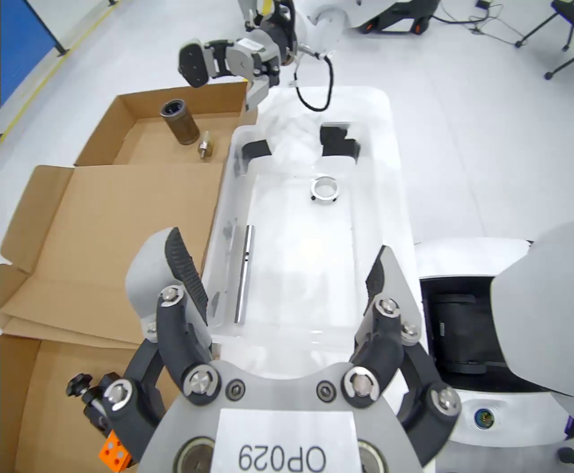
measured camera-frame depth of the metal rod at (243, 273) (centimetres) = 32
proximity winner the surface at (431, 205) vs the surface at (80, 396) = surface at (80, 396)
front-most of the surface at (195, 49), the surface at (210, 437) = surface at (210, 437)
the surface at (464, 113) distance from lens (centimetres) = 128
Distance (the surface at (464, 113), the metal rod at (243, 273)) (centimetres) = 178
